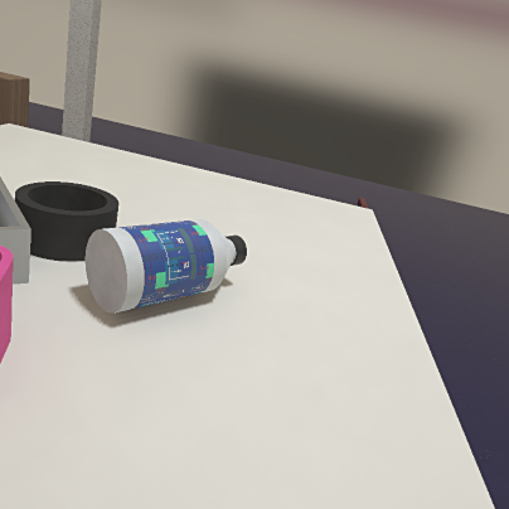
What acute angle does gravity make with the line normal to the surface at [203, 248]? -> 50 deg
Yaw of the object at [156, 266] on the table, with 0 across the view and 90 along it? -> 44 deg
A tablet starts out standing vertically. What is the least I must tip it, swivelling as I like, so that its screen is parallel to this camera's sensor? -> 22 deg
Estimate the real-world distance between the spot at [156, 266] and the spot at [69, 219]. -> 0.12 m
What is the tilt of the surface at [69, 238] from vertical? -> 0 deg
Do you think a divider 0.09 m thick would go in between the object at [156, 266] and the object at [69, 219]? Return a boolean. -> false
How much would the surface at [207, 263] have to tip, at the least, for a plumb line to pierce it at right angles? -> 73 deg
